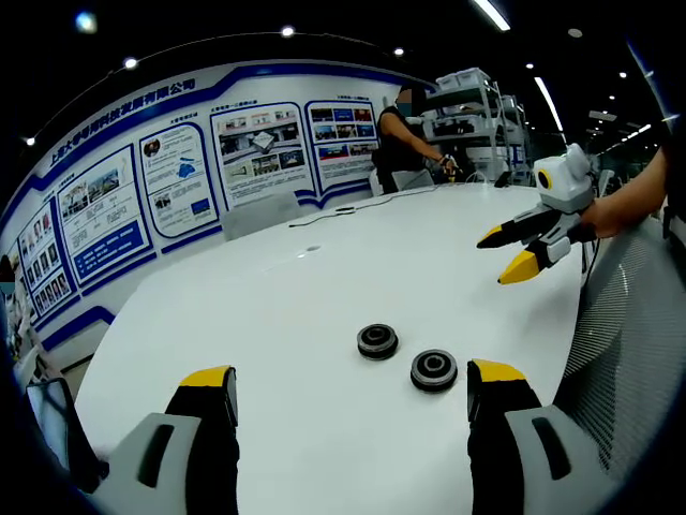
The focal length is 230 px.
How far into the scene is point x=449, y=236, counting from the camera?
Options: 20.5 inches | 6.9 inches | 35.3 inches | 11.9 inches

20.5 inches

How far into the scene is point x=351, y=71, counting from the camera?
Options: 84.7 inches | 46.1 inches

84.7 inches

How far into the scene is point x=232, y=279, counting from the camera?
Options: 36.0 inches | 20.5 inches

20.5 inches

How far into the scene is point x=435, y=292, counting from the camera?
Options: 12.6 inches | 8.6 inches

12.6 inches

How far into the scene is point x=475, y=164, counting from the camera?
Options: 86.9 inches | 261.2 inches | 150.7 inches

86.9 inches

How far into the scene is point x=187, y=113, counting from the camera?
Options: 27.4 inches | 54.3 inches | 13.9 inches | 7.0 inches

54.3 inches

